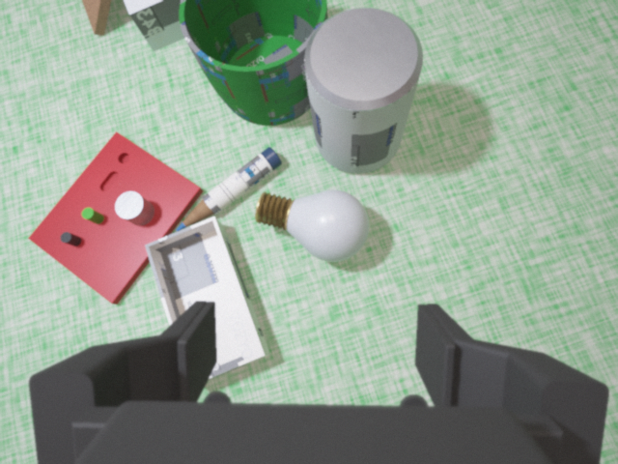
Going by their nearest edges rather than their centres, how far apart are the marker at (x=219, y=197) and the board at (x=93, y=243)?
0.6 cm
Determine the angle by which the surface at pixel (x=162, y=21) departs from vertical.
0°
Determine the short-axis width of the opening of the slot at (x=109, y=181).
1.0 cm
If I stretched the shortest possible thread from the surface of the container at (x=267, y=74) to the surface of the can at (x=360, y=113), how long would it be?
0.6 cm
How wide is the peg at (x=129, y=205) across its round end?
2.3 cm
